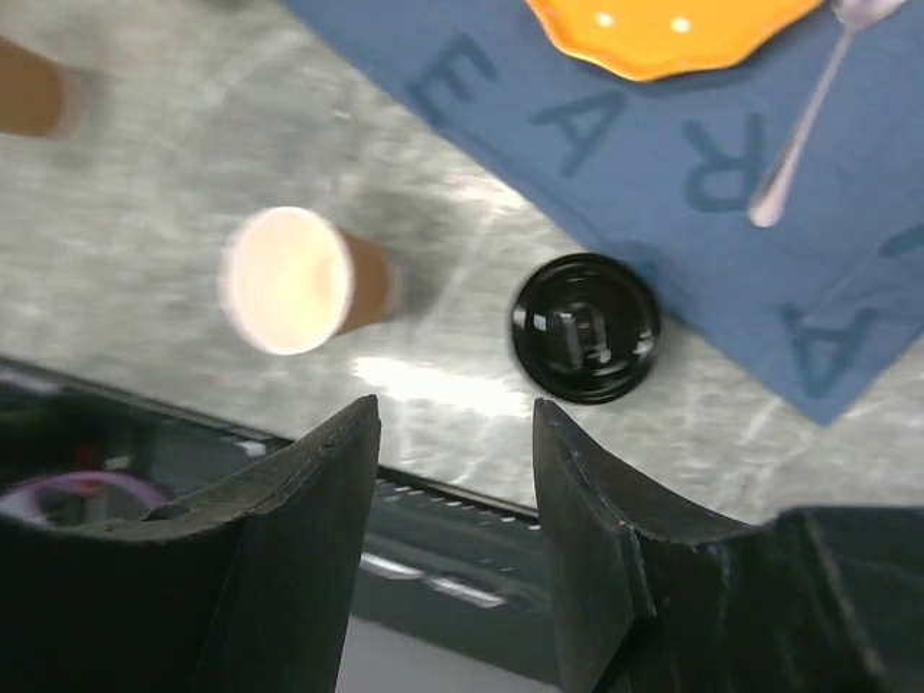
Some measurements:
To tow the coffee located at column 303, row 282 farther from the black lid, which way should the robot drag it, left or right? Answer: left
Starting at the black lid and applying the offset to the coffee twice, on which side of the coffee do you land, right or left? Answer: left
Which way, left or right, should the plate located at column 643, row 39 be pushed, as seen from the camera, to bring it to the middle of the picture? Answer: left
